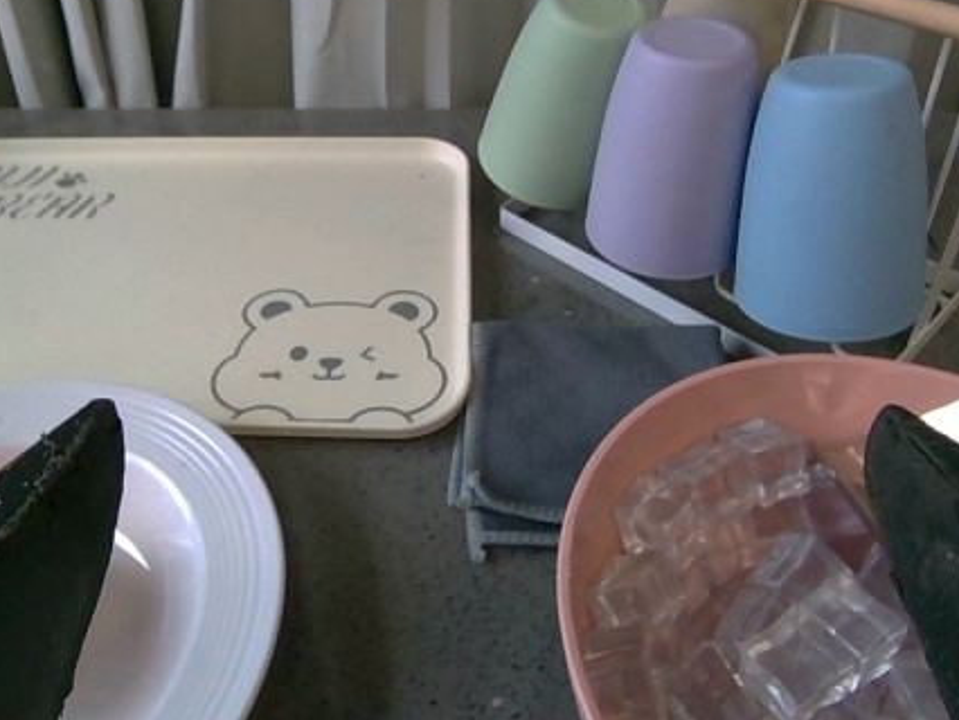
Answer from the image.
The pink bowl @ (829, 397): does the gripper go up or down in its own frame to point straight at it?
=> Down.
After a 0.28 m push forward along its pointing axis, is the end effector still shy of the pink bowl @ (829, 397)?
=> No.
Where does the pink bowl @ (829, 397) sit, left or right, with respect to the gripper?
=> Right.
